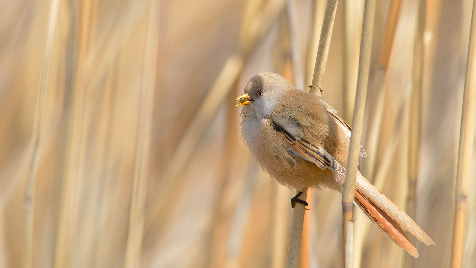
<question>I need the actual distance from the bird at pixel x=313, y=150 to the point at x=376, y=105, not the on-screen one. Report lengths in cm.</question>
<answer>5.0 cm or so.</answer>
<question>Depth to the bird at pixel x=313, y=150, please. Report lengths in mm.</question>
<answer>259 mm, roughly.</answer>
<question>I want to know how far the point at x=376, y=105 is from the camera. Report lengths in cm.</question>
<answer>Approximately 27.2 cm.</answer>
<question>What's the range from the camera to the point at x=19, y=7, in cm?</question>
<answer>Roughly 37.5 cm.</answer>
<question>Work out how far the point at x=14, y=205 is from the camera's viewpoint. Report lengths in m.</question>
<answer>Roughly 0.381 m from the viewpoint.</answer>
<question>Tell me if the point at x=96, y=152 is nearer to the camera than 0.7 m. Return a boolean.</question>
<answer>True</answer>
